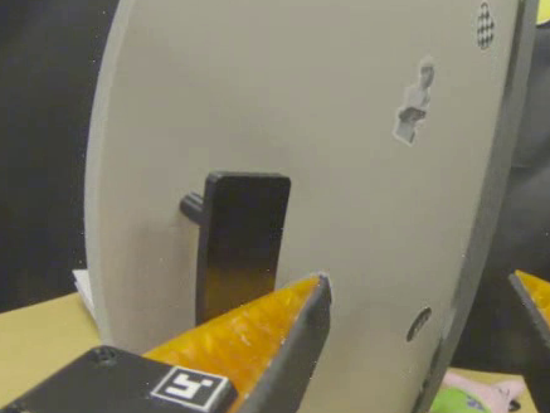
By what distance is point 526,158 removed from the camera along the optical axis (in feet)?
2.485

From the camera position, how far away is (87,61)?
1.051 m

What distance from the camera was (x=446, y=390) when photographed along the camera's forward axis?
0.600 meters

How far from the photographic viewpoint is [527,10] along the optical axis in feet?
0.980

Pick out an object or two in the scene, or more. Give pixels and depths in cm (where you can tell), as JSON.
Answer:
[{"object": "small pink-and-green plush toy", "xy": [476, 409], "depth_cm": 54.4}, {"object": "wooden table", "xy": [20, 349]}, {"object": "grey shoe cabinet door", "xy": [316, 106]}]

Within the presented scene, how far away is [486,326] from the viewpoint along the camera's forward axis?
861 mm

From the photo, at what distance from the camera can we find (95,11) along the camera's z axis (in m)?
1.002

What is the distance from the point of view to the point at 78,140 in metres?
1.119

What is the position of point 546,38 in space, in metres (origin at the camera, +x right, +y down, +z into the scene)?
(0.583, -0.416, 0.687)

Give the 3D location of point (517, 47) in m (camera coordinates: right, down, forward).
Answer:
(0.226, -0.172, 0.314)

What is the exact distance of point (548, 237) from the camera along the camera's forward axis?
29.93 inches
